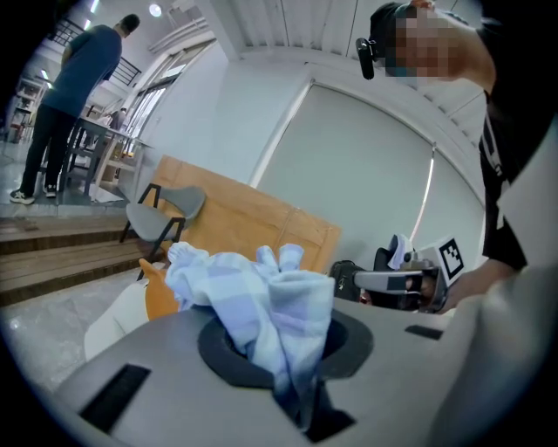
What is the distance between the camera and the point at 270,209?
1.021 metres

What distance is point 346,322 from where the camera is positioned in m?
0.062

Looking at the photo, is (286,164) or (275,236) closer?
(275,236)

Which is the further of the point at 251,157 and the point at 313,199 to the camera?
the point at 313,199

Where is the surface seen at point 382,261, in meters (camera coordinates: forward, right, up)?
(0.840, 0.778, -0.284)

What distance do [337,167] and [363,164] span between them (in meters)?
0.276

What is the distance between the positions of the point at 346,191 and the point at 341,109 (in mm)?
970

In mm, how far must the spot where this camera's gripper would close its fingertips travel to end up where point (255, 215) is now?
953

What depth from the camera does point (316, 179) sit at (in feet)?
3.871

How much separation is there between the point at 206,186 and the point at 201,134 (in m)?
0.651

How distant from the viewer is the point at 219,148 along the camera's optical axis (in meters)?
1.099

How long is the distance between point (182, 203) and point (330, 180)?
4.504ft

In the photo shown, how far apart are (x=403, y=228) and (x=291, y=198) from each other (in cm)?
123.4

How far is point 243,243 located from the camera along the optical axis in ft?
3.433

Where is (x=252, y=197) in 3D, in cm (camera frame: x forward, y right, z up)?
(103.2, -22.6, 21.4)

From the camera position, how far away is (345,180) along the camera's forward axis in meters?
1.151

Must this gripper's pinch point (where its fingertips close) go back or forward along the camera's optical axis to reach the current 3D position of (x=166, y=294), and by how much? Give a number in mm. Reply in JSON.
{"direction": "forward", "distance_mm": 162}

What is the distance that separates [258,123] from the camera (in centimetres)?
105.1

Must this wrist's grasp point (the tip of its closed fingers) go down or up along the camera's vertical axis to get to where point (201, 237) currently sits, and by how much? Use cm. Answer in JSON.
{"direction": "down", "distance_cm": 6.2}

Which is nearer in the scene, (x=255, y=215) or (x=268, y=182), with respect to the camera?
(x=255, y=215)

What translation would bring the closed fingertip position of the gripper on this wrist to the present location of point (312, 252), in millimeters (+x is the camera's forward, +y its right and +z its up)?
(890, 243, -169)

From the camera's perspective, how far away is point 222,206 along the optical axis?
1.059 m

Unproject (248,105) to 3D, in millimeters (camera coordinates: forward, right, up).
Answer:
(1056, -324, 1221)

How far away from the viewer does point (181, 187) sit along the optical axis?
3.596ft

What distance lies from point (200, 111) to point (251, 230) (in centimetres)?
157.5
